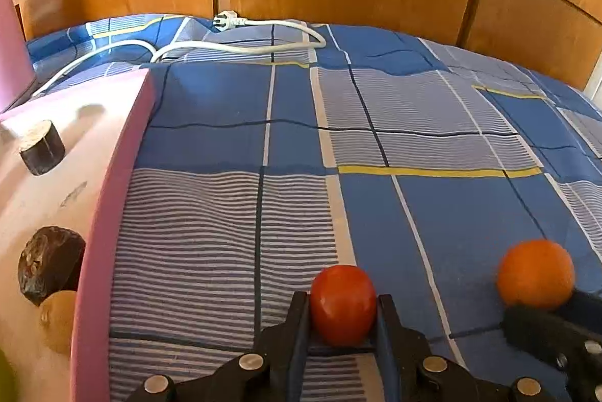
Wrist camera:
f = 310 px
**Question:** how wide the tomato at pixel (342, 292) is?
**Answer:** It's about 2.3 centimetres across.

**Question:** Depth to the tomato at pixel (342, 292), please.
**Answer:** That's 10.7 centimetres.

